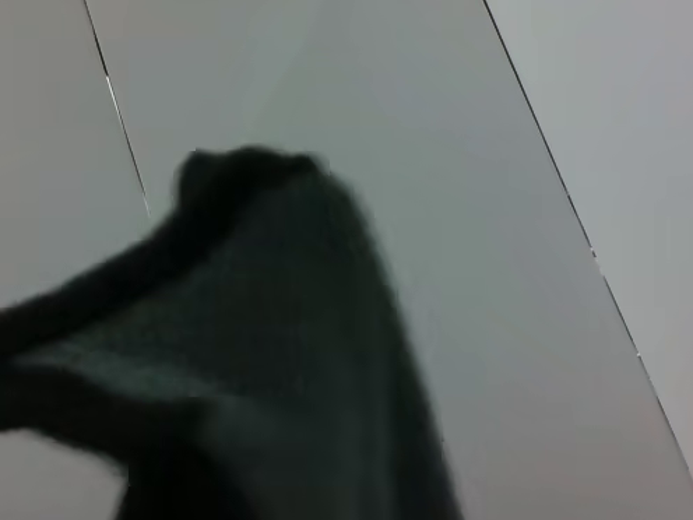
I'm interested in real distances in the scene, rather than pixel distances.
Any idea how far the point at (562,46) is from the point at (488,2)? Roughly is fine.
14 cm
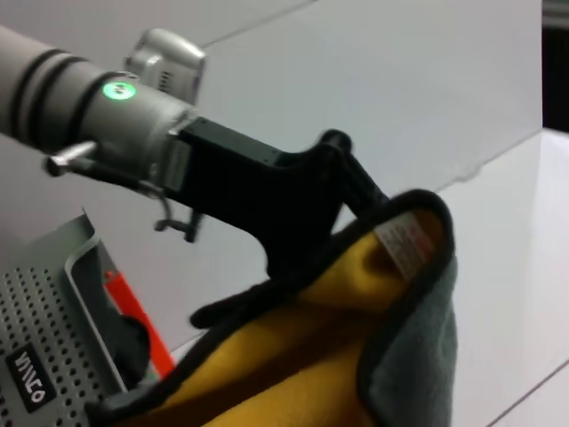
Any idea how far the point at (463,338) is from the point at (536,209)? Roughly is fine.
30 cm
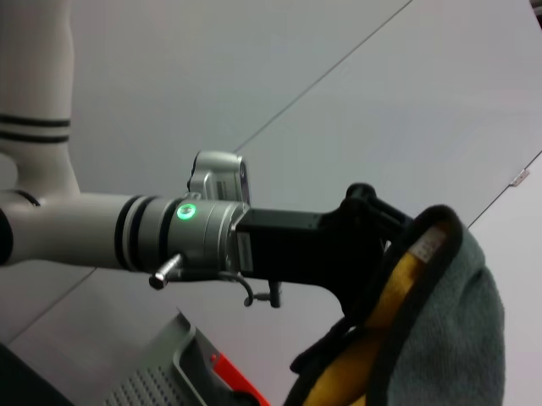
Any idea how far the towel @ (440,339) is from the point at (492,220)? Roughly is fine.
76 cm
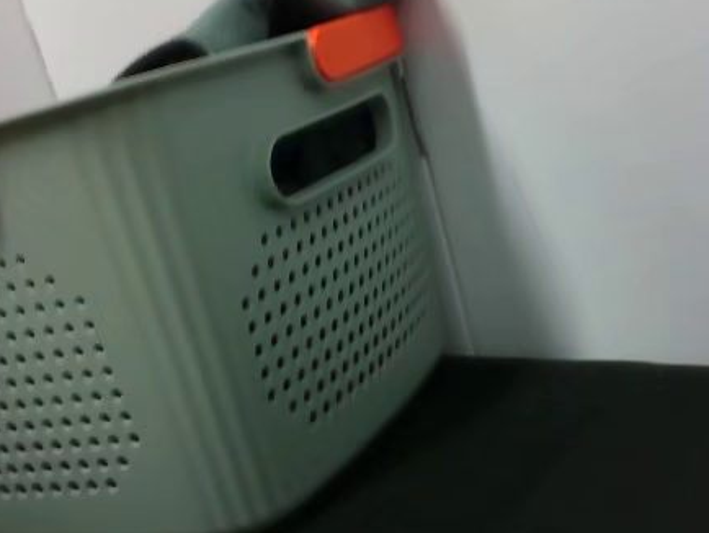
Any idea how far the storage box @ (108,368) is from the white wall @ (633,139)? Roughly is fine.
24 cm
